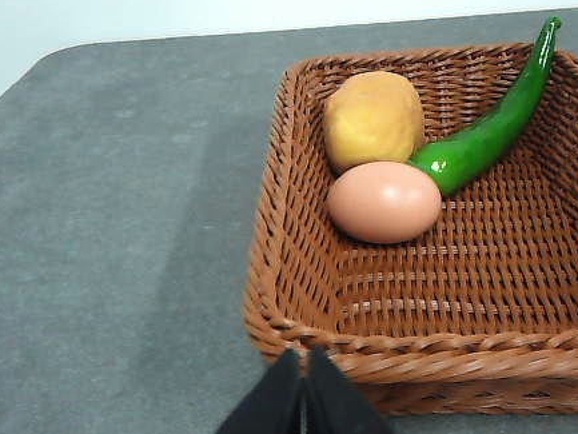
Prompt: Along the viewing direction, how far away is the spot at [162, 262]?
Response: I'd say 34.7 cm.

Prompt: Compare the depth of the spot at [46, 411] and the spot at [306, 389]. Which is farther?
Response: The spot at [46, 411] lies farther out.

Prompt: In terms of distance to the camera, which is greater: the spot at [27, 38] or the spot at [509, 370]?
Response: Probably the spot at [27, 38].

Prompt: what's the real distance the spot at [27, 38] to the spot at [162, 262]
Response: Close to 47.5 cm.

Prompt: Is the spot at [118, 126] or the spot at [474, 397] the nearer one?
Response: The spot at [474, 397] is nearer.

